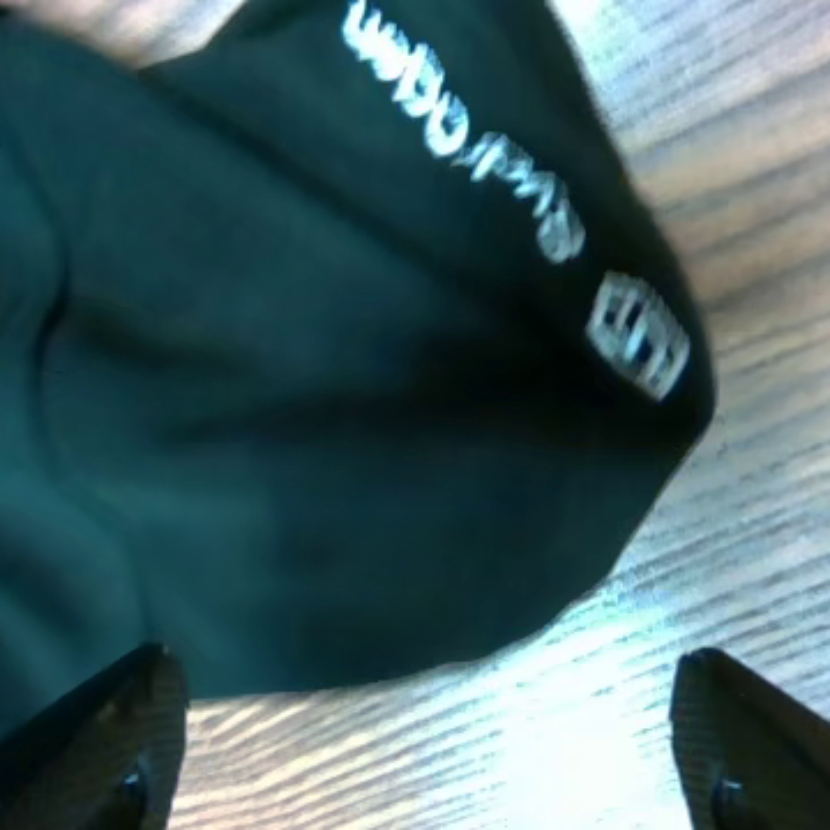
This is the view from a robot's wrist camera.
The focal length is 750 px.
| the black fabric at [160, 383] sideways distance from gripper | 2.1 inches to the left |
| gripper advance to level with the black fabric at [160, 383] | 2.7 inches |
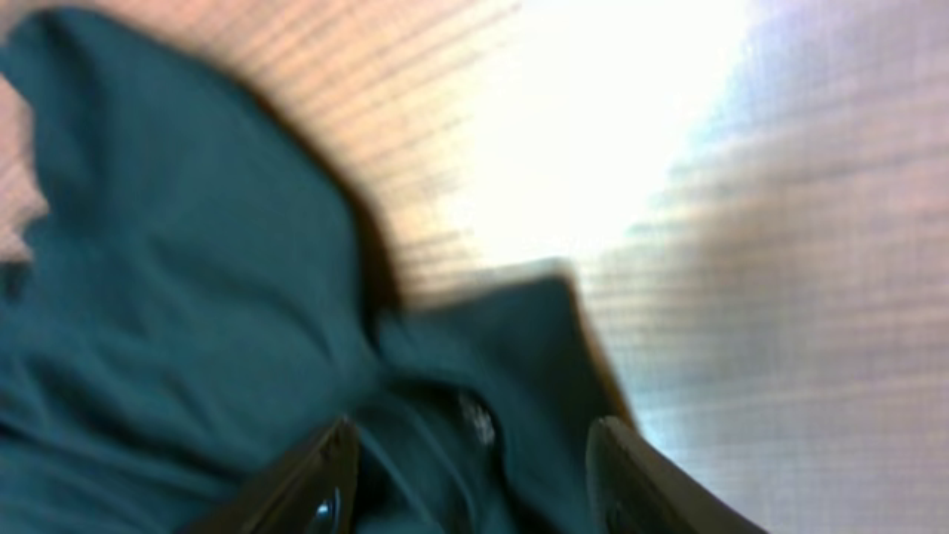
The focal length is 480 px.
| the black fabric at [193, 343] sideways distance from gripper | 5.3 inches to the left |
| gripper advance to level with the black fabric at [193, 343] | 4.8 inches |
